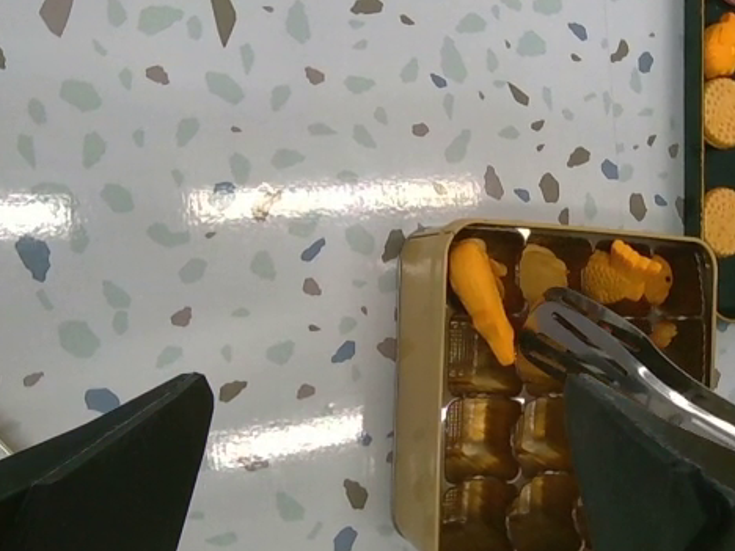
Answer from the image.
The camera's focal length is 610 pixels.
<question>Suppose the image is mirrored across its vertical midline. Is the gold tin at pixel column 487, row 487 then left or right of centre?
a: right
b: left</question>
<answer>b</answer>
<question>After a quarter turn to the left, which edge would the gold tin at pixel column 487, row 487 be closer to, the bottom or top?
a: bottom
b: top</question>
<answer>b</answer>
